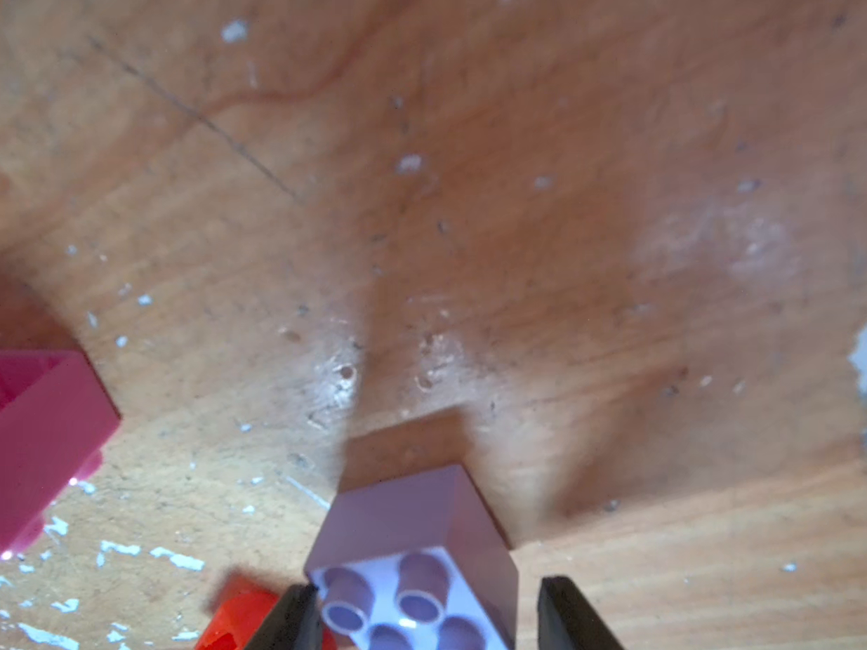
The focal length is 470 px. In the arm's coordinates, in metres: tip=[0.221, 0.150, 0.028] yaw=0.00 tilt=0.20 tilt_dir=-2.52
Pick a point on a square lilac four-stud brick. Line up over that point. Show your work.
Square lilac four-stud brick: at (411, 547)
Spot straight below the gripper: (432, 604)
Error right in the image ≈ -0.003 m
Error up in the image ≈ 0.019 m
Image right, in the arm's axes = (cos(yaw), sin(yaw)) = (cos(0.00), sin(0.00)) = (1.000, 0.000)
Image up, in the arm's axes = (-sin(yaw), cos(yaw)) = (0.000, 1.000)
Move = error right × image right + error up × image up = -0.003 × (1.000, 0.000) + 0.019 × (0.000, 1.000) = (-0.003, 0.019) m
New position = tip + move = (0.221, 0.150) + (-0.003, 0.019) = (0.218, 0.169) m
Distance to move = √((-0.003)² + 0.019²) = 0.019 m
Lined up to begin with (within 0.02 m)? 0.019 < 0.02, so yes
